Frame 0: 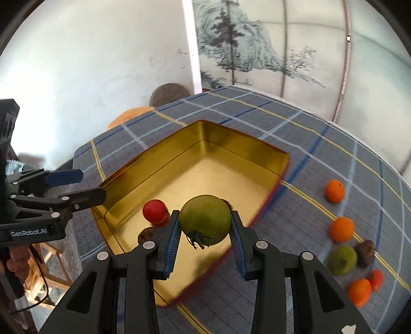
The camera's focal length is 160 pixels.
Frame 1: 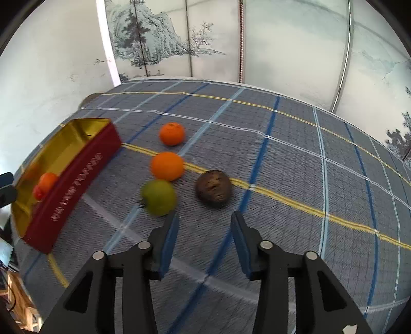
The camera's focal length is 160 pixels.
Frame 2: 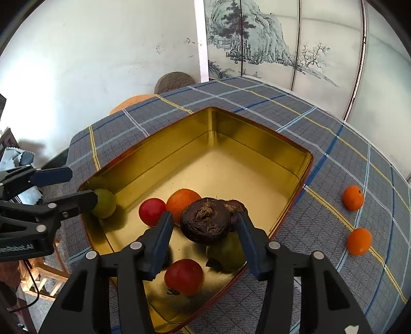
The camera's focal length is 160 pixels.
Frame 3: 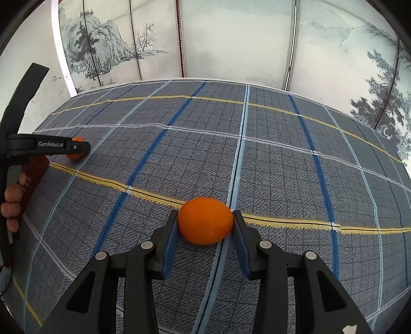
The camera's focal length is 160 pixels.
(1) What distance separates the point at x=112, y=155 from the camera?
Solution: The depth is 18.3 cm.
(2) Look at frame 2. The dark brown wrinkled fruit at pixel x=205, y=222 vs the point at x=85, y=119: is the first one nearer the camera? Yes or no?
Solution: yes
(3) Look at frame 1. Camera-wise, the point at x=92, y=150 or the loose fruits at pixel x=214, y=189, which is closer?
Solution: The loose fruits at pixel x=214, y=189 is closer.
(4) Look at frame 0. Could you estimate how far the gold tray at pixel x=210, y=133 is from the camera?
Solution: Approximately 28.1 cm.
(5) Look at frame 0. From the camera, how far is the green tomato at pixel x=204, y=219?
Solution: I'd estimate 9.9 cm.
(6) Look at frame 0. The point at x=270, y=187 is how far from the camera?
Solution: Estimated at 21.7 cm.
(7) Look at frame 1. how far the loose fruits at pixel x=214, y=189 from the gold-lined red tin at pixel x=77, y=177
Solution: About 18.3 cm apart.
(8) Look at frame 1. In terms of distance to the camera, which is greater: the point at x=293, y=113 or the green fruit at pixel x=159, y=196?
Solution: That's the point at x=293, y=113.
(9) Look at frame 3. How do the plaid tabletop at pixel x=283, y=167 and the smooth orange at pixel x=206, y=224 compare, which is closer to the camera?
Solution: It's the smooth orange.
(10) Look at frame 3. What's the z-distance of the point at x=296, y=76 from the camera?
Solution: Somewhere near 49.5 cm.
